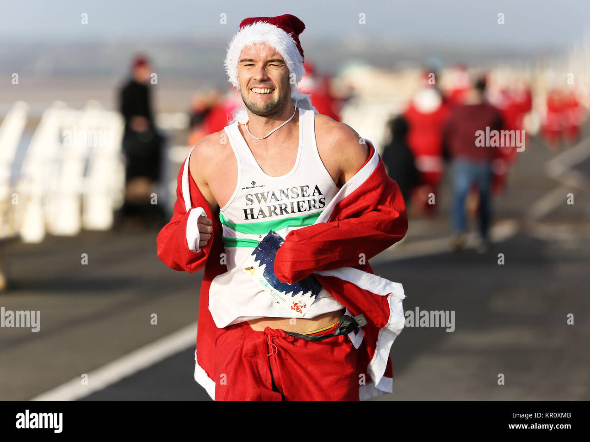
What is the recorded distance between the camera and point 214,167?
4.18 meters

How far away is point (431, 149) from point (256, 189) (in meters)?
12.8

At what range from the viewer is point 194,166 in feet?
13.9

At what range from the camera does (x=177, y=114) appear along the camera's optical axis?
223 feet

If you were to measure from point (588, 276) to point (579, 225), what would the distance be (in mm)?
4591

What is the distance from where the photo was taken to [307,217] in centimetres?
418

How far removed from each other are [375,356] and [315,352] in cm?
35

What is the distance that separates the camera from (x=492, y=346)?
8.32 metres

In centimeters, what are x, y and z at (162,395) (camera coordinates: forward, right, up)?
(687, -85, -112)

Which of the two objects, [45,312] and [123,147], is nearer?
[45,312]

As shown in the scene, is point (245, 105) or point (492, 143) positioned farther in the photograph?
point (492, 143)

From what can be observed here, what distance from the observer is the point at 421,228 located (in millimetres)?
15620

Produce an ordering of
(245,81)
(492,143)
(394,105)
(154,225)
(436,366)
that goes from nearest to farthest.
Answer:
(245,81) < (436,366) < (492,143) < (154,225) < (394,105)

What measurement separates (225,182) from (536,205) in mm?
15353

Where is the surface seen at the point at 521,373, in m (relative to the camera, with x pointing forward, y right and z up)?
(7.51, 1.58, -1.07)

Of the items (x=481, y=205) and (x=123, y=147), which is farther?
(x=123, y=147)

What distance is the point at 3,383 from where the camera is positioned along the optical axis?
7220mm

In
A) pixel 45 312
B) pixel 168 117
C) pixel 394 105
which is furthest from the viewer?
pixel 168 117

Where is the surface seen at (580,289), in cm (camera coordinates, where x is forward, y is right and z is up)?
(1075, 285, -68)

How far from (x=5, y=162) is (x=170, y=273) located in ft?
7.62

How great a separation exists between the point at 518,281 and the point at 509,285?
29 centimetres

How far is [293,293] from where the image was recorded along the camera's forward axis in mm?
4172

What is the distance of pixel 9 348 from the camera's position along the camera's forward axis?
829 centimetres
